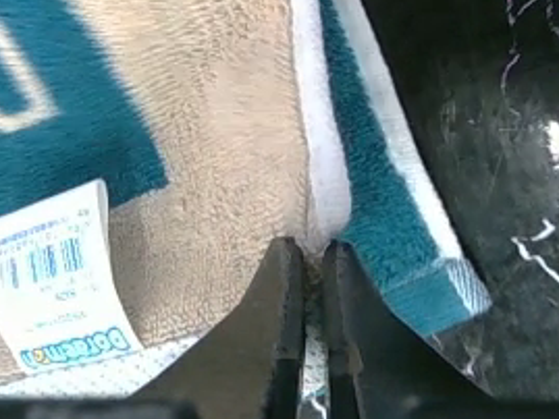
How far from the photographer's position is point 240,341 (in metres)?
0.10

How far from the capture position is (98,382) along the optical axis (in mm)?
198

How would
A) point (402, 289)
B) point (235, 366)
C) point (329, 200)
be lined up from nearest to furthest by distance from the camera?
point (235, 366), point (329, 200), point (402, 289)

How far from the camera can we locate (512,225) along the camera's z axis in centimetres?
19.2

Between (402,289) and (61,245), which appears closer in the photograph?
(61,245)

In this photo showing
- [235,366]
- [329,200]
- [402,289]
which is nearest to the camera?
[235,366]

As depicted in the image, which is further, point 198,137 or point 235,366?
point 198,137

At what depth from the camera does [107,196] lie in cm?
17.8

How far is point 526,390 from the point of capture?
21.5cm

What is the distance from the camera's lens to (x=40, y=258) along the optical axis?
17.8 centimetres

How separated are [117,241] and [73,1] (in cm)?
5.6

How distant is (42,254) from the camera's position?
0.584 ft

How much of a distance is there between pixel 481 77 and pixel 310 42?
0.04 meters

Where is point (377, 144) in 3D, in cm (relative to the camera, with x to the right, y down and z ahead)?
(2.2, -1.5, 18.4)

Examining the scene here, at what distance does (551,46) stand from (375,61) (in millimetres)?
38

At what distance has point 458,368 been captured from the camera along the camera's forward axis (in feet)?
0.29

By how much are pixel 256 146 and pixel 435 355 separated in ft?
0.30

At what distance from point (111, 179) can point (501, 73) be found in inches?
3.61

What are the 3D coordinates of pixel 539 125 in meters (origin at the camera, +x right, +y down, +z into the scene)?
(0.058, -0.019, 0.178)

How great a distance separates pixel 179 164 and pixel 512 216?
0.08m

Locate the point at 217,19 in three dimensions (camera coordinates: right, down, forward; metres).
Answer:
(-0.013, -0.040, 0.171)

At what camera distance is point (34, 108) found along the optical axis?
188 millimetres
